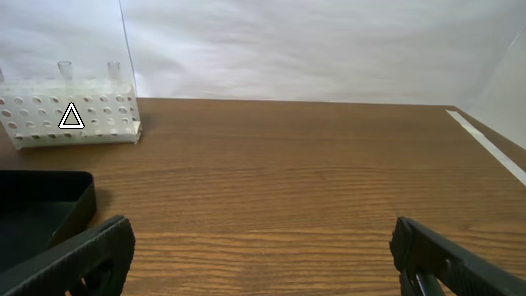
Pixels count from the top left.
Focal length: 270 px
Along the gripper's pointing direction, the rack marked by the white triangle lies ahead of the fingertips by 0.282 m.
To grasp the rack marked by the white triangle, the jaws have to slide left.
